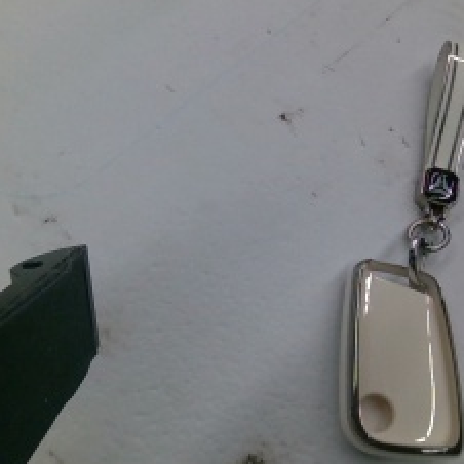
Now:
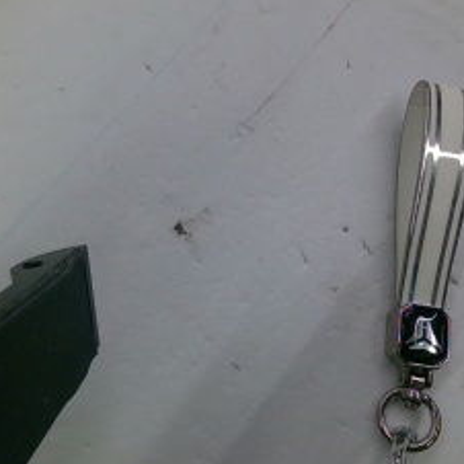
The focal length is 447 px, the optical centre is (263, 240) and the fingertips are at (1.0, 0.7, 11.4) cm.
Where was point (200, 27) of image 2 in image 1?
[302, 12]
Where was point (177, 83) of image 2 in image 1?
[287, 41]
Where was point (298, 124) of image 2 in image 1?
[363, 70]
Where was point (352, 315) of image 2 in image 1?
[392, 178]
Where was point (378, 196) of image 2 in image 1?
[414, 114]
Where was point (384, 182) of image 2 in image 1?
[419, 107]
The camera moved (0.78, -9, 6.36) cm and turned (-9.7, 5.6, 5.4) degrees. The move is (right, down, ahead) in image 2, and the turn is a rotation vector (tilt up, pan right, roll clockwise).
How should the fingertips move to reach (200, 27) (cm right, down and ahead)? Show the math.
In image 1: (302, 12)
Lens distortion: small
Without the rotation = (302, 12) rotated by (9.7, -5.6, -5.4) degrees = (232, -94)
Shift in y = -94 - 27 = -121 px
Pixels from centre = -94 - 240 = -334 px
Depth = (focal length · move down - pixels from centre · move ahead) / shift = (447 · (-9) - (-334) · 6.36) / (-121) = (-4023 - (-2124.24)) / (-121) = -1898.76 / (-121) = 15.7 cm
Right of the camera = (x - centre x) · depth / focal length = (200 - 263) · 15.7 / 447 = -2.2 cm
Down from the camera = (y - centre y) · depth / focal length = (27 - 240) · 15.7 / 447 = -7.5 cm
Offset = (right, down, depth) - fingertips = (-2.2, -7.5, 15.7) - (1.0, 0.7, 11.4) = (-3.2, -8.2, 4.3) cm
Between the fingers? no
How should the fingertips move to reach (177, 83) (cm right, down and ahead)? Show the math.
In image 1: (287, 41)
Lens distortion: small
Without the rotation = (287, 41) rotated by (9.7, -5.6, -5.4) degrees = (219, -58)
Shift in y = -58 - 83 = -141 px
Pixels from centre = -58 - 240 = -298 px
Depth = (focal length · move down - pixels from centre · move ahead) / shift = (447 · (-9) - (-298) · 6.36) / (-141) = (-4023 - (-1895.28)) / (-141) = -2127.72 / (-141) = 15.1 cm
Right of the camera = (x - centre x) · depth / focal length = (177 - 263) · 15.1 / 447 = -2.9 cm
Down from the camera = (y - centre y) · depth / focal length = (83 - 240) · 15.1 / 447 = -5.3 cm
Offset = (right, down, depth) - fingertips = (-2.9, -5.3, 15.1) - (1.0, 0.7, 11.4) = (-3.9, -6.0, 3.7) cm
Between the fingers? no
